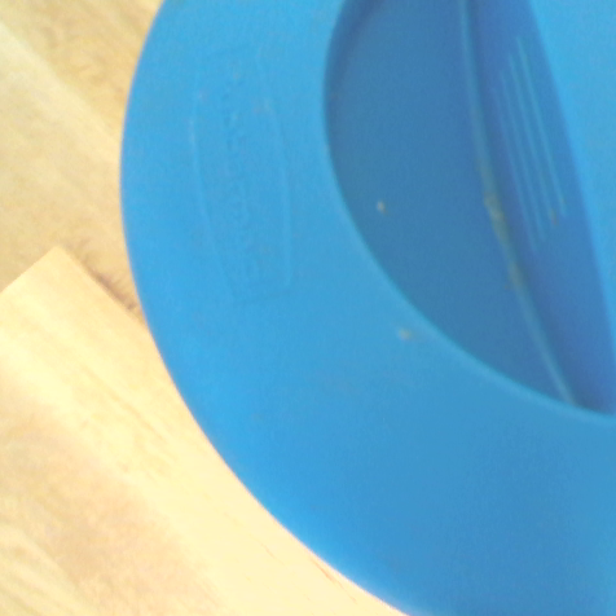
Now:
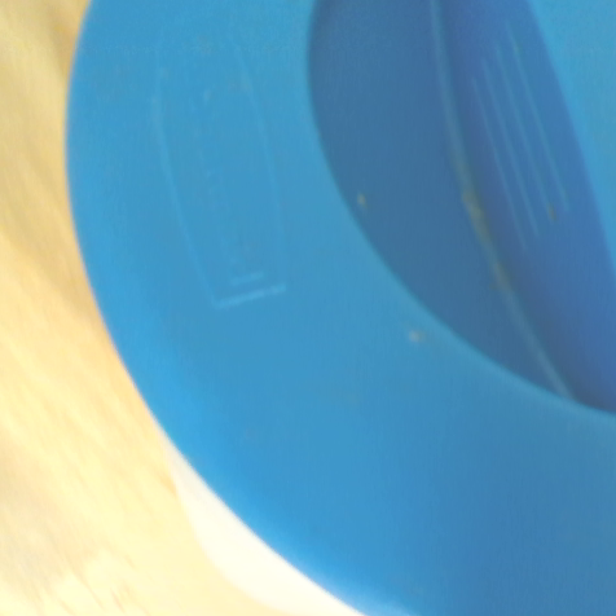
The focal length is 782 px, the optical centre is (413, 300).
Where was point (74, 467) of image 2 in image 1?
[230, 546]
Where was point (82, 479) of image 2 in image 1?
[237, 558]
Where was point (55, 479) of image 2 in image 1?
[213, 559]
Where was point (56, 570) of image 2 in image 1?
out of view
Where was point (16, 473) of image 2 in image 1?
[178, 553]
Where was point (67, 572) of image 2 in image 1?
out of view
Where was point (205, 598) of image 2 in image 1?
out of view
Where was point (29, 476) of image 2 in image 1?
[189, 557]
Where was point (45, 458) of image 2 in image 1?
[204, 538]
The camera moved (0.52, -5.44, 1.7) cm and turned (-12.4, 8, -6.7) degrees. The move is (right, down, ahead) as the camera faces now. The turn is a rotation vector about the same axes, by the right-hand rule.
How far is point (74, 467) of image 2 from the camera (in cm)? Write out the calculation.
In image 1: (230, 546)
Lens distortion: small
Without the rotation = (230, 546) rotated by (12.4, -8, 6.7) degrees = (102, 347)
Disparity in y = 347 − 467 = -120 px
Pixels from centre = 347 − 300 = 47 px
Depth = (focal length × move down − pixels from centre × move ahead) / disparity = (782 × (-5.44) − 47 × 1.7) / (-120) = (-4254.08 − 79.9) / (-120) = -4333.98 / (-120) = 36.1 cm
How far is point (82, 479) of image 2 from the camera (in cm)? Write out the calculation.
In image 1: (237, 558)
Lens distortion: small
Without the rotation = (237, 558) rotated by (12.4, -8, 6.7) degrees = (109, 359)
Disparity in y = 359 − 479 = -120 px
Pixels from centre = 359 − 300 = 59 px
Depth = (focal length × move down − pixels from centre × move ahead) / disparity = (782 × (-5.44) − 59 × 1.7) / (-120) = (-4254.08 − 100.3) / (-120) = -4354.38 / (-120) = 36.3 cm
